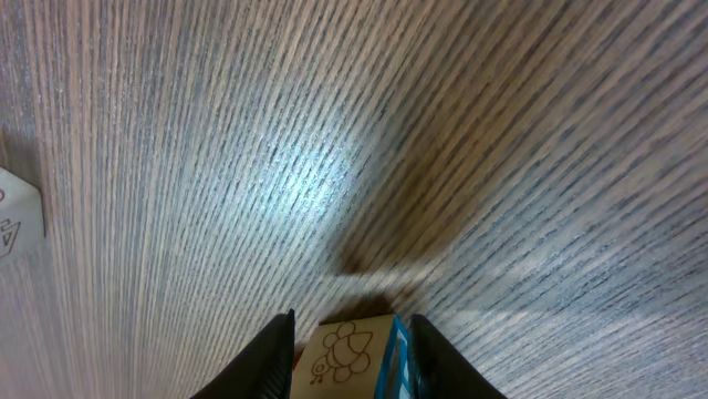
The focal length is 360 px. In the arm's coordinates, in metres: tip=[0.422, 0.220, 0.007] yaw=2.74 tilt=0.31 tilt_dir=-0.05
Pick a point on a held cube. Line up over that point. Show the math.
Held cube: pixel (345, 353)
Going straight down, the gripper lands at: (365, 289)
Gap right in the picture ≈ -0.003 m
Gap up in the picture ≈ -0.012 m
Picture right, in the arm's axes = (cos(yaw), sin(yaw)) = (cos(2.74), sin(2.74)) = (-0.920, 0.391)
Picture up, in the arm's axes = (-sin(yaw), cos(yaw)) = (-0.391, -0.920)
Move = gap right × picture right + gap up × picture up = -0.003 × (-0.920, 0.391) + (-0.012) × (-0.391, -0.920) = (0.007, 0.010) m
New position = tip + move = (0.422, 0.220) + (0.007, 0.010) = (0.429, 0.230) m
Length of the move = √(0.007² + 0.010²) = 0.012 m
Lined up before moving (within 0.02 m)? 0.012 < 0.02, so yes
